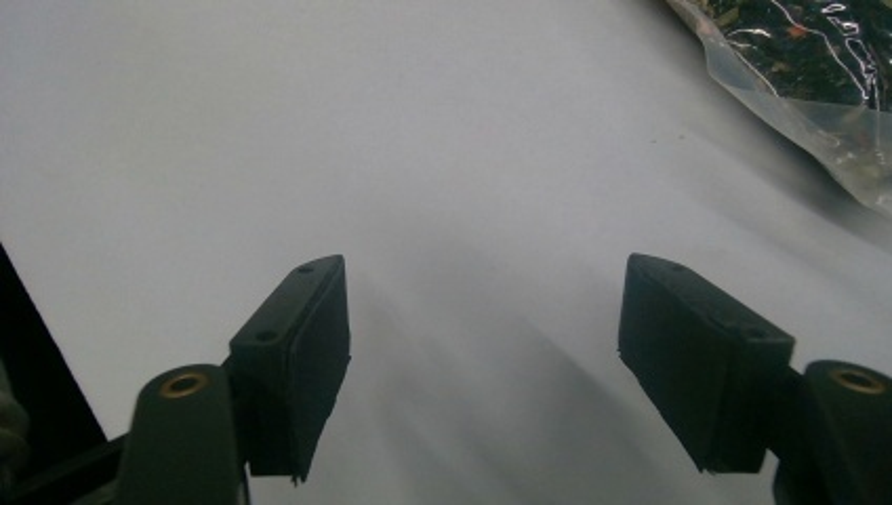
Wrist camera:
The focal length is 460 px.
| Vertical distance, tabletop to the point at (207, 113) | 0 centimetres |
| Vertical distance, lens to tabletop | 12 centimetres |
